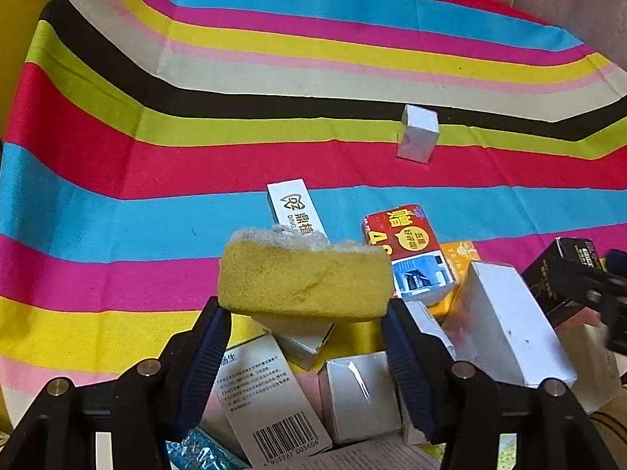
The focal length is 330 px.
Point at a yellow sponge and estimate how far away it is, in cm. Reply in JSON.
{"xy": [304, 283], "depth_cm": 10.4}
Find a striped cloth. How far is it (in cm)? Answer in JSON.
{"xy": [256, 103], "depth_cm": 35.2}
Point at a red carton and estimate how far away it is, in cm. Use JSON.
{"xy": [405, 245], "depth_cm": 18.0}
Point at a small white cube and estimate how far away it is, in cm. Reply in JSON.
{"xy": [418, 132], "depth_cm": 29.1}
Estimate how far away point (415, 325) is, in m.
0.09
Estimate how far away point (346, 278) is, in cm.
10.7
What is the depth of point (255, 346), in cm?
15.0
